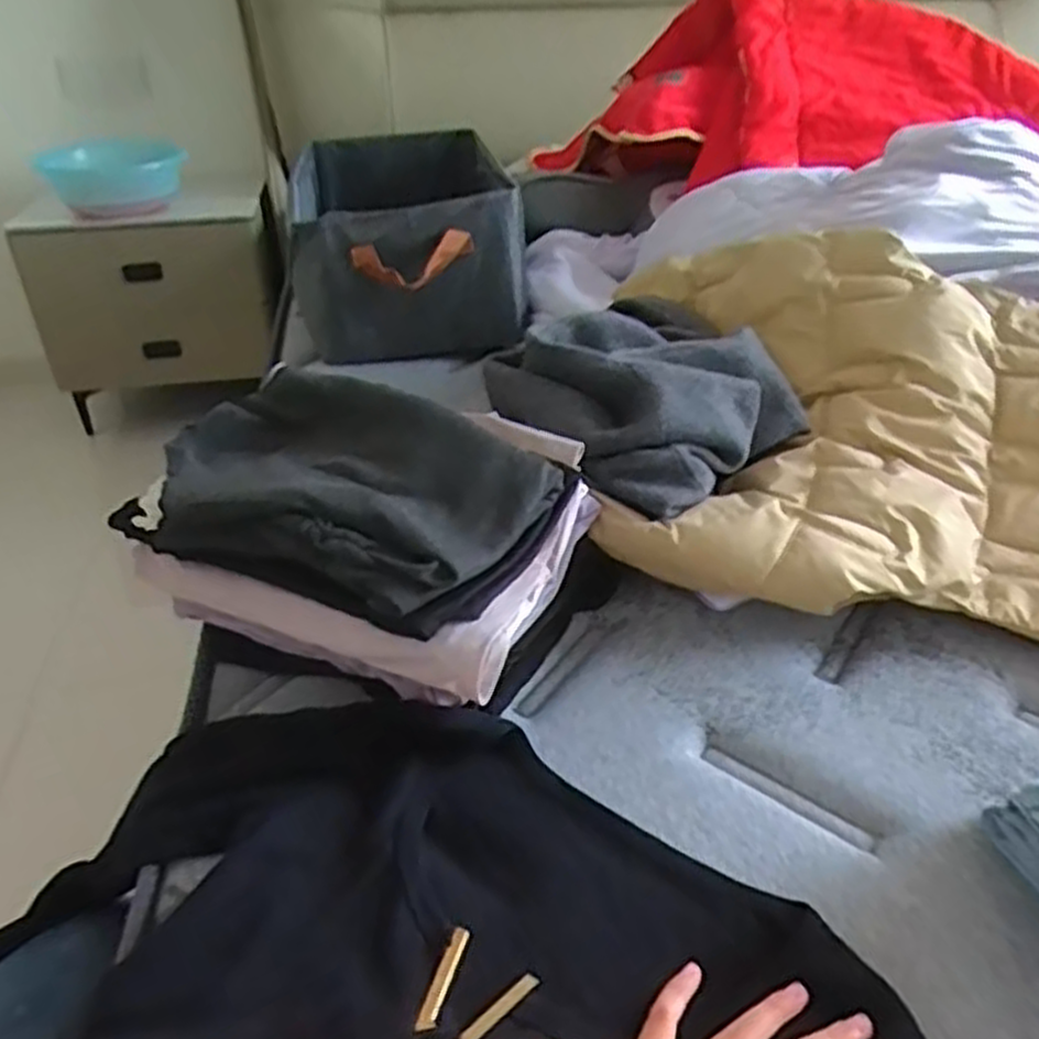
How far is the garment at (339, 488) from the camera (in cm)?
61.3
